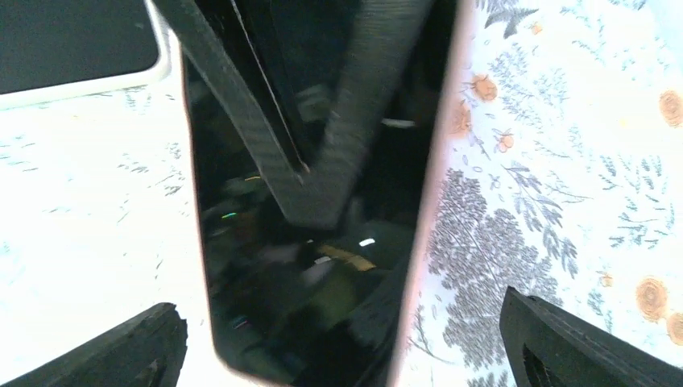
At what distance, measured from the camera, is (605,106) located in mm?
303

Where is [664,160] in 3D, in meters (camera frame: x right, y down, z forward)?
(0.297, -0.033, 0.317)

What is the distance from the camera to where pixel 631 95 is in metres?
0.313

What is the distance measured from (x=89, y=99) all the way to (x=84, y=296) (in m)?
0.109

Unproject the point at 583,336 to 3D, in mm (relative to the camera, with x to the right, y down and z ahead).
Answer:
(49, 28, 69)

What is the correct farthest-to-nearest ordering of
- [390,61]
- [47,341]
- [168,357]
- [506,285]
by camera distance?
[506,285], [47,341], [168,357], [390,61]

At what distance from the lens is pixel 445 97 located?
25.9cm

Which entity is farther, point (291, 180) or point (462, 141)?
point (462, 141)

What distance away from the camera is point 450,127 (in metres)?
0.257

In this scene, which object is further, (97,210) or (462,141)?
(462,141)

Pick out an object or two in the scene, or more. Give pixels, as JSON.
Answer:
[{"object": "phone", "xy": [306, 243]}]

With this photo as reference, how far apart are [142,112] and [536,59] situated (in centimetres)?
29.9

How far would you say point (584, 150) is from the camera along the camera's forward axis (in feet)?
0.957

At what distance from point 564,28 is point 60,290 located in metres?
0.412

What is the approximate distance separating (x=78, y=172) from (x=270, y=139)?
16.5 cm

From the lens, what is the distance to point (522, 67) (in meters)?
0.282

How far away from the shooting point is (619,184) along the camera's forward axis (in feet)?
0.982

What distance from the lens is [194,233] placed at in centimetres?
20.2
